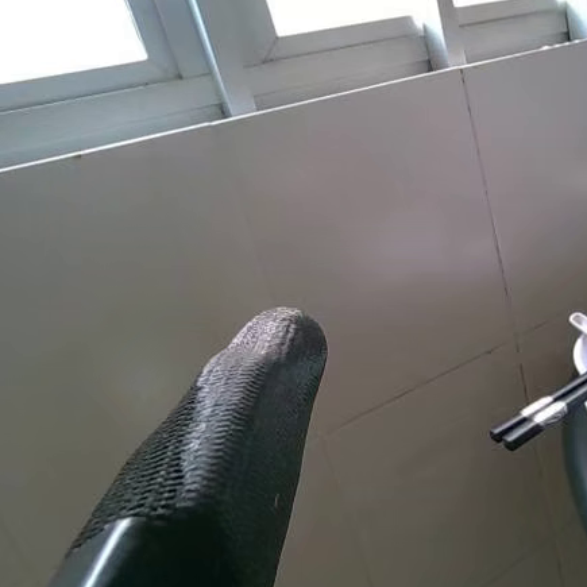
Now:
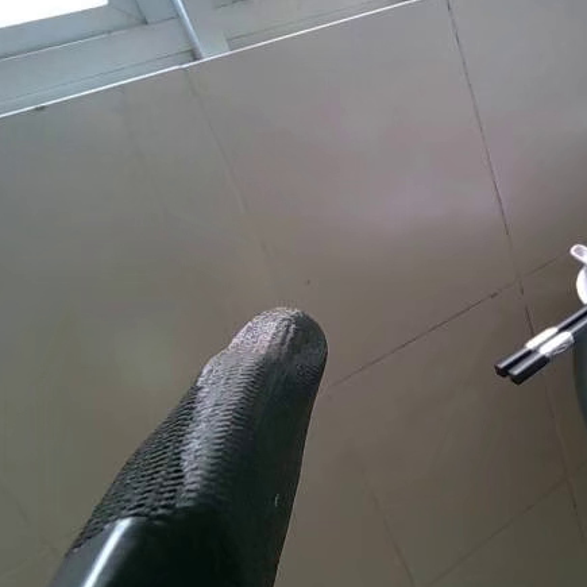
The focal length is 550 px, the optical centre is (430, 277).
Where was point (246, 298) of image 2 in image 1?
hidden
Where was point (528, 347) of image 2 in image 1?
[523, 414]
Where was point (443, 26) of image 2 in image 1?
[457, 97]
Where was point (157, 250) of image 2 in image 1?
[170, 293]
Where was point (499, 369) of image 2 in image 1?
[494, 434]
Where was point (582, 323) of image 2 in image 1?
[576, 393]
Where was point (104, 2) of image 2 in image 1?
[144, 56]
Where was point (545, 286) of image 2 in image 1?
[542, 347]
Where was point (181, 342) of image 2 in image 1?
[184, 383]
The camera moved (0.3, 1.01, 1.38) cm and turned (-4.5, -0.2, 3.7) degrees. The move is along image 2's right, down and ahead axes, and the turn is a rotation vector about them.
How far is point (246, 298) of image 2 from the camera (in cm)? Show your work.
Same point in image 1: hidden, so can't triangulate
Estimated depth ≈ 37.1 cm
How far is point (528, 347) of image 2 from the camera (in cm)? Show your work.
Same point in image 1: (523, 414)
Lens distortion: small
Corrected for the turn = (523, 414) rotated by (4.5, 0.2, -3.7) degrees = (531, 363)
Disparity in y = 363 - 347 = 16 px
Pixels from centre = 363 - 277 = 86 px
Depth = (focal length · move down - pixels from centre · move ahead) / disparity = (550 · 1.01 - 86 · 1.38) / 16 = (555.5 - 118.68) / 16 = 436.82 / 16 = 27.3 cm
